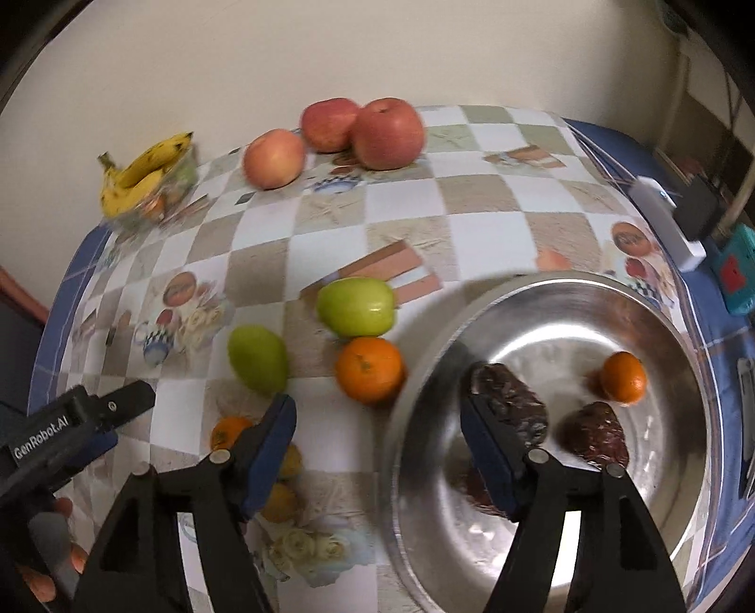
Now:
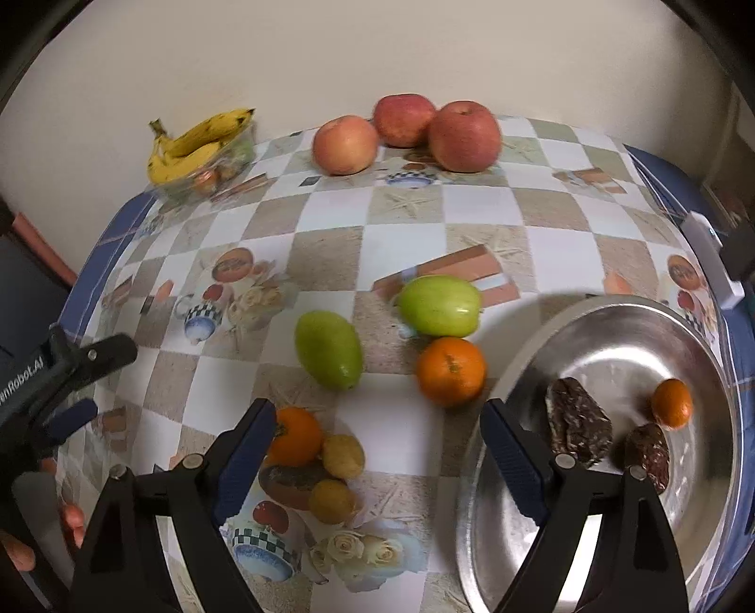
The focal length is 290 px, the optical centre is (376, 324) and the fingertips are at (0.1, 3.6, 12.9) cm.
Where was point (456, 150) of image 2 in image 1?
[376, 149]
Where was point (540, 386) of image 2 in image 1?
[466, 376]
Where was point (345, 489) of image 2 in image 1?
[286, 489]
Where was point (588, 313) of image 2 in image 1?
[510, 295]
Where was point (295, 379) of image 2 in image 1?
[236, 390]
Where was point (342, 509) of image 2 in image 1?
[283, 508]
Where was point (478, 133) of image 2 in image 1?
[397, 129]
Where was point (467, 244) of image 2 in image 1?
[387, 241]
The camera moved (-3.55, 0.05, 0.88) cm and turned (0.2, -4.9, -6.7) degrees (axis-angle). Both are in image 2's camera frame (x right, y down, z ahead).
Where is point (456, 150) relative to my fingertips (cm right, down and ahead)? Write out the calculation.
In image 1: (376, 149)
Lens distortion: too large to triangulate
Estimated depth ≈ 23.5 cm
Right of the camera ≈ 7.7 cm
Down from the camera ≈ -16.8 cm
From the fingertips = (right, down, depth) − fingertips = (7.7, -16.8, 23.5) − (0.1, 3.6, 12.9) = (7.6, -20.4, 10.6) cm
Between the fingers? no
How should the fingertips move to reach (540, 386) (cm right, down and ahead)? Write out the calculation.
In image 1: (466, 376)
Lens distortion: too large to triangulate
Estimated depth ≈ 15.0 cm
Right of the camera ≈ 9.8 cm
Down from the camera ≈ 3.7 cm
From the fingertips = (right, down, depth) − fingertips = (9.8, 3.7, 15.0) − (0.1, 3.6, 12.9) = (9.7, 0.1, 2.1) cm
Between the fingers? no
